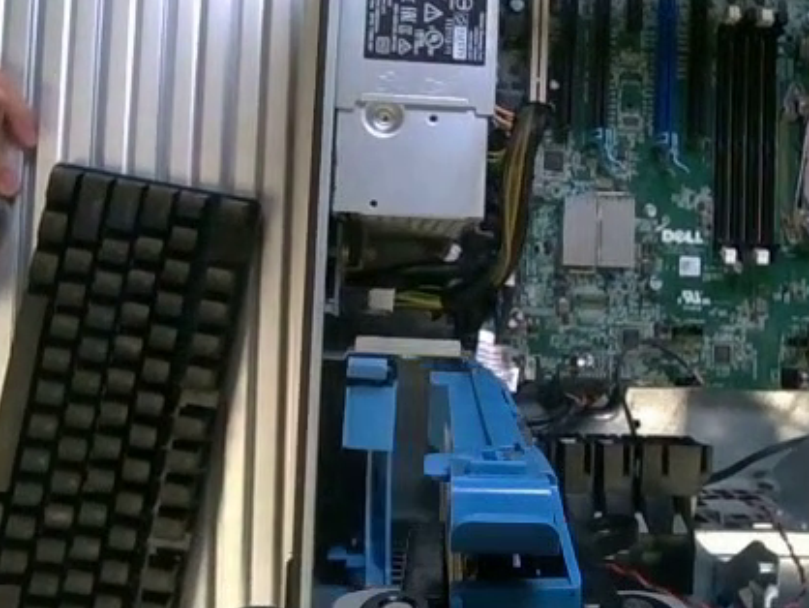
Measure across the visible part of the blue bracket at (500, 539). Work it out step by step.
Actual span ≈ 1.8 cm
Opposite edges: (447, 546), (568, 531)
Span in pixels = √((568 - 447)² + (546 - 531)²) = 122 px
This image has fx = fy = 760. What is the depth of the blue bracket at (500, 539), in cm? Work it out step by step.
Distance from the camera = focal length × actual span / span in pixels = 760 × 1.8 / 122 = 11.2 cm
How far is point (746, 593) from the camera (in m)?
0.385
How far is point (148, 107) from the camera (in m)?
0.472
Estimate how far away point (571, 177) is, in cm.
46.7
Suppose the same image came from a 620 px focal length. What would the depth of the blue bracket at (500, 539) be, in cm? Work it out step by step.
Distance from the camera = focal length × actual span / span in pixels = 620 × 1.8 / 122 = 9.1 cm
